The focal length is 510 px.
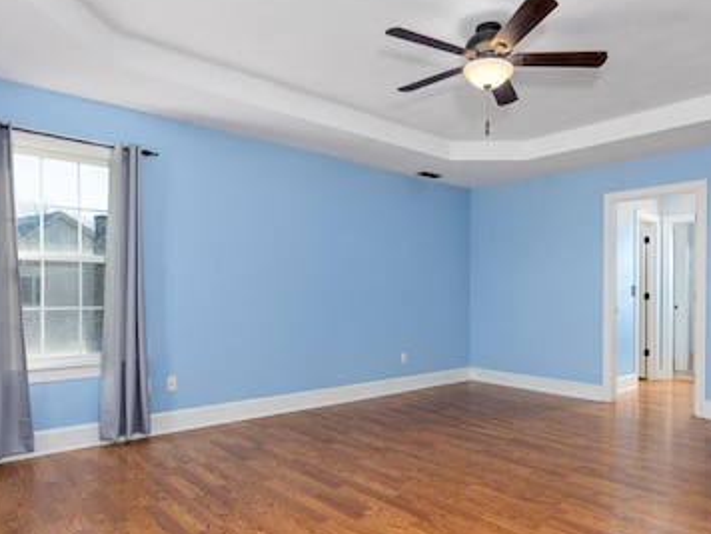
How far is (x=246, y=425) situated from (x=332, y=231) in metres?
2.11

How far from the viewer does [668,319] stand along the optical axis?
6.82 m

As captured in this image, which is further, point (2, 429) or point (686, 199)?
point (686, 199)

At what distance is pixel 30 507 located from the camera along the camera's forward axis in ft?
9.34

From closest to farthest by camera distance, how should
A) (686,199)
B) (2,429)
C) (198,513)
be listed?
(198,513) < (2,429) < (686,199)

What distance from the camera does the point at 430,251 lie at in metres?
6.34

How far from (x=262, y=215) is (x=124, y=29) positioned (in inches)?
74.7

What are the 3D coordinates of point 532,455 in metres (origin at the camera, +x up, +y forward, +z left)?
(-1.39, 3.54, -1.31)

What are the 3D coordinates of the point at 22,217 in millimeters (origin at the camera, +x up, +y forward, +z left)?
(334, 3913, 2348)

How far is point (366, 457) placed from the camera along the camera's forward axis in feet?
11.8

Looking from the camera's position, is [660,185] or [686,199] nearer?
[660,185]

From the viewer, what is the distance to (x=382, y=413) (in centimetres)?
492

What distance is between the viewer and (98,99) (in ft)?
13.3

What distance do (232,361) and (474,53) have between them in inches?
128

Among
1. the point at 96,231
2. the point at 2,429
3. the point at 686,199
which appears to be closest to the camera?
the point at 2,429

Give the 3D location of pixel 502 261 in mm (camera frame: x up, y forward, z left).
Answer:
(57, 6421, -1921)

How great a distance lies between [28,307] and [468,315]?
15.8 ft

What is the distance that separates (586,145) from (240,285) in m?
3.52

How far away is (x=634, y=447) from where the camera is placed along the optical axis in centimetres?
366

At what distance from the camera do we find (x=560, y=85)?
12.6 feet

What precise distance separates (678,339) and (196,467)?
7.23 meters

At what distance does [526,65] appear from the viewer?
285 centimetres

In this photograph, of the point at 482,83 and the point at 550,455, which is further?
the point at 550,455
